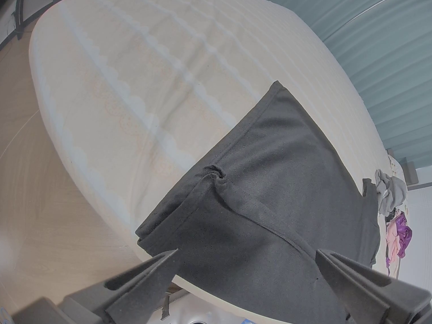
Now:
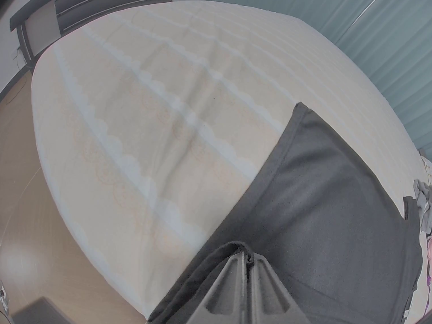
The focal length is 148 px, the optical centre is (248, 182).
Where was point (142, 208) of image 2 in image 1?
[144, 135]
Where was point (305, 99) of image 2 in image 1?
[282, 80]
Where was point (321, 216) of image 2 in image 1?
[285, 166]
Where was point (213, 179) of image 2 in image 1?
[202, 122]
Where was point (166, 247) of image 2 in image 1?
[161, 167]
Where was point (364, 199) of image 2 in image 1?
[323, 165]
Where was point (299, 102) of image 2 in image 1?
[276, 81]
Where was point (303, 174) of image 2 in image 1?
[272, 132]
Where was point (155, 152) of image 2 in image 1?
[159, 97]
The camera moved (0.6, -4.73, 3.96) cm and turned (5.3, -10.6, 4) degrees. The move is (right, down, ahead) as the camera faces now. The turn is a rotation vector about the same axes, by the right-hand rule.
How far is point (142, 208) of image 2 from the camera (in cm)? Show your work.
Same point in image 1: (144, 135)
Lens distortion: too large to triangulate
Depth ~ 10.1 cm
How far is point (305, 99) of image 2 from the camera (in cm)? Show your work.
Same point in image 1: (282, 80)
Lens distortion: too large to triangulate
Depth ~ 22.7 cm
